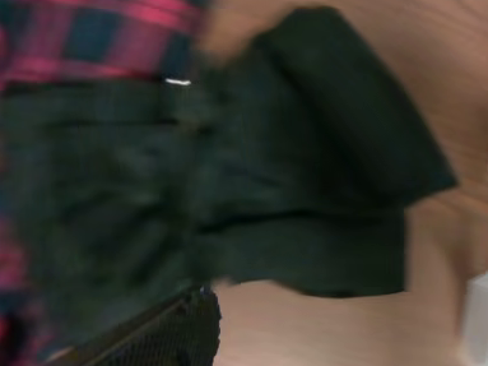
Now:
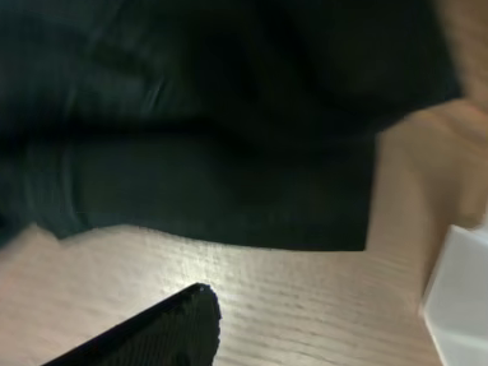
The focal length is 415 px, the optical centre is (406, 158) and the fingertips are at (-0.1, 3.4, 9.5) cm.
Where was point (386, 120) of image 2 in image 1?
[408, 199]
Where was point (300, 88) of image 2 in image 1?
[354, 185]
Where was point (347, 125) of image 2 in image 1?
[383, 204]
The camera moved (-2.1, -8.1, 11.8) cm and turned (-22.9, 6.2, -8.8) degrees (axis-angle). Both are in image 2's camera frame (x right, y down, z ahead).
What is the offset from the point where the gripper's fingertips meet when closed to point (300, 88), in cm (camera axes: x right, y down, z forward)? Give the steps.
Match in image 1: (354, 185)
Lens distortion: small
Corrected for the turn = (354, 185) rotated by (22.9, -6.2, 8.8) degrees = (312, 0)
Shift in y = 0 - 88 = -88 px
Pixels from centre = 0 - 158 = -158 px
Depth = (focal length * move down - pixels from centre * move ahead) / shift = (415 * (-8.1) - (-158) * 11.8) / (-88) = (-3361.5 - (-1864.4)) / (-88) = -1497.1 / (-88) = 17.0 cm
Right of the camera = (x - centre x) * depth / focal length = (300 - 406) * 17.0 / 415 = -4.3 cm
Down from the camera = (y - centre y) * depth / focal length = (88 - 158) * 17.0 / 415 = -2.9 cm
Offset = (right, down, depth) - fingertips = (-4.3, -2.9, 17.0) - (-0.1, 3.4, 9.5) = (-4.2, -6.3, 7.5) cm
Between the fingers? no
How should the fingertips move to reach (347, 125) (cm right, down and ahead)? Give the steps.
Match in image 1: (383, 204)
Lens distortion: small
Corrected for the turn = (383, 204) rotated by (22.9, -6.2, 8.8) degrees = (341, 26)
Shift in y = 26 - 125 = -99 px
Pixels from centre = 26 - 158 = -132 px
Depth = (focal length * move down - pixels from centre * move ahead) / shift = (415 * (-8.1) - (-132) * 11.8) / (-99) = (-3361.5 - (-1557.6)) / (-99) = -1803.9 / (-99) = 18.2 cm
Right of the camera = (x - centre x) * depth / focal length = (347 - 406) * 18.2 / 415 = -2.6 cm
Down from the camera = (y - centre y) * depth / focal length = (125 - 158) * 18.2 / 415 = -1.4 cm
Offset = (right, down, depth) - fingertips = (-2.6, -1.4, 18.2) - (-0.1, 3.4, 9.5) = (-2.5, -4.8, 8.7) cm
Between the fingers? no
